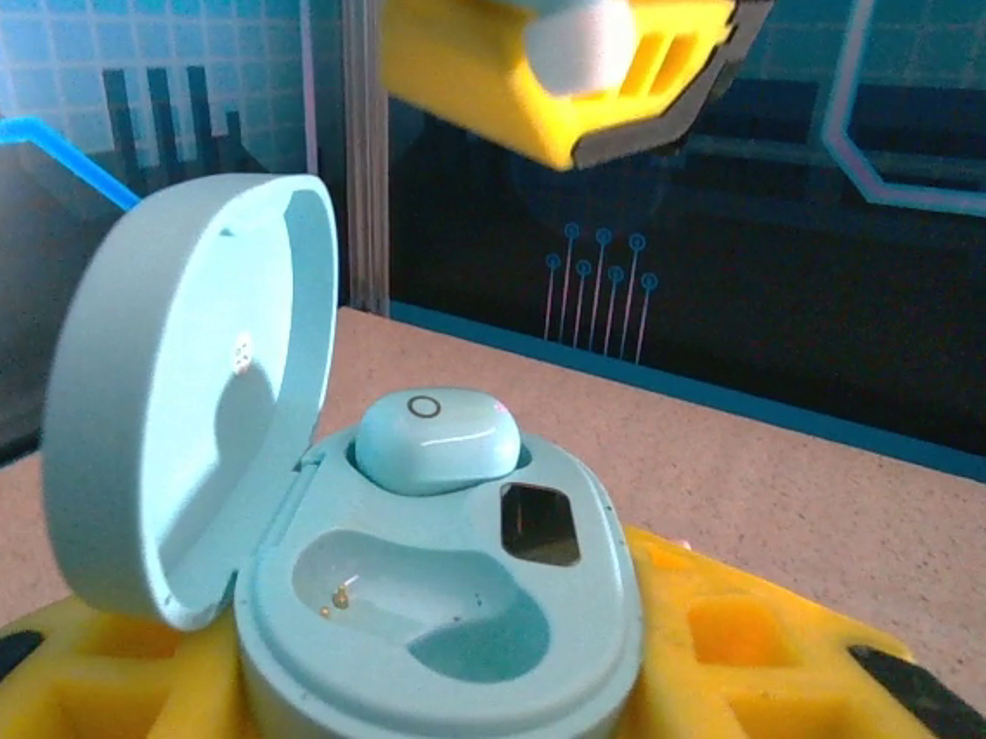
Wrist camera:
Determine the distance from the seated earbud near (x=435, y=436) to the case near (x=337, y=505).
1.5 cm
